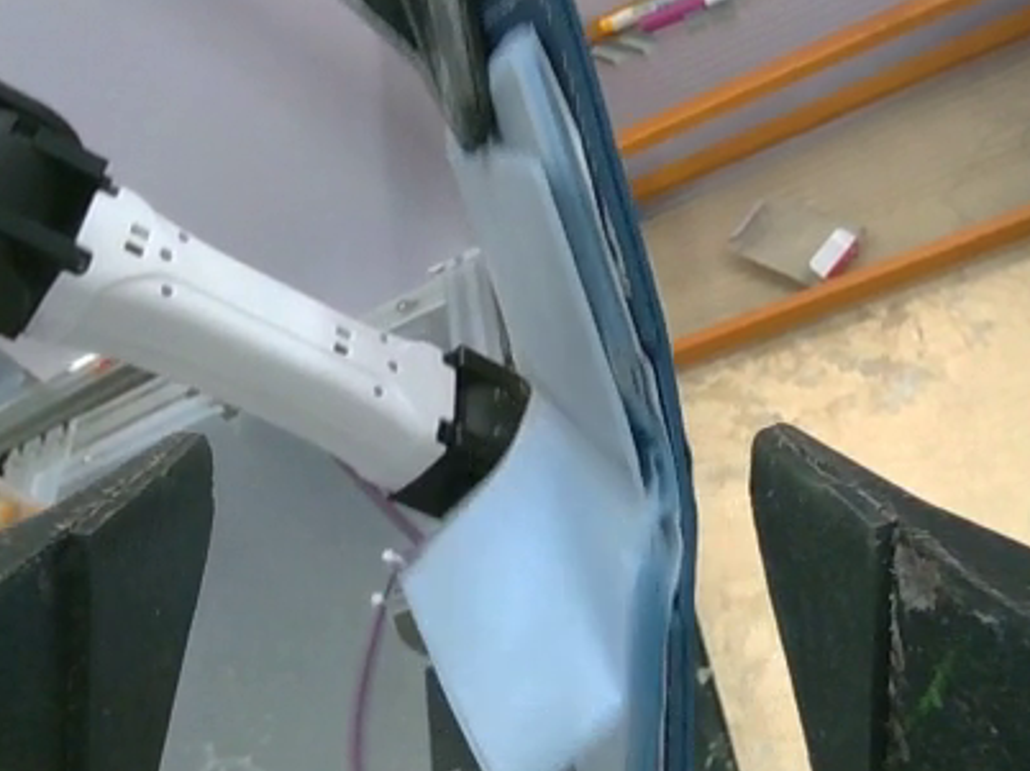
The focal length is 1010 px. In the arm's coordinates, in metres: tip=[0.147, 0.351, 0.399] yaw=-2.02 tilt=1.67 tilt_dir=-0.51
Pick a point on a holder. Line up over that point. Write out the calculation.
Holder: at (636, 349)
Where the gripper would land: (587, 568)
Gap right in the image ≈ 0.027 m
Gap up in the image ≈ 0.006 m
Image right, in the arm's axes = (cos(yaw), sin(yaw)) = (cos(-2.02), sin(-2.02)) = (-0.434, -0.901)
Image up, in the arm's axes = (-sin(yaw), cos(yaw)) = (0.901, -0.434)
Move = gap right × image right + gap up × image up = 0.027 × (-0.434, -0.901) + 0.006 × (0.901, -0.434) = (-0.006, -0.027) m
Target = tip + move = (0.147, 0.351) + (-0.006, -0.027) = (0.141, 0.324) m
Distance to move = √((-0.006)² + (-0.027)²) = 0.028 m
Already lined up (within 0.02 m)? 0.028 ≥ 0.02, so no
